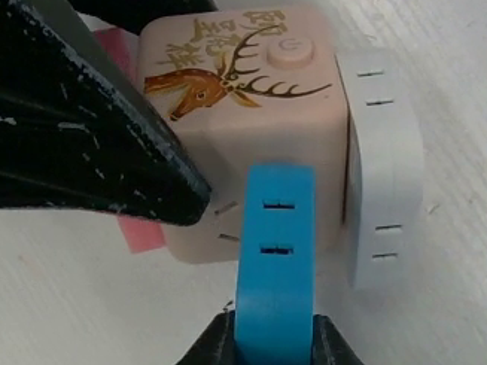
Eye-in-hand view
1. The white adapter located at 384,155: which way does the pink socket block located at 243,84 have to move to get there, right or left?
1) right
2) left
1
2. Which way must the white adapter move to reach the blue cube socket, left or right?
1) right
2) left
2
3. If the pink socket block located at 243,84 were slid to the white adapter, which way would it move in the image, down or up?
1) down
2) up
1
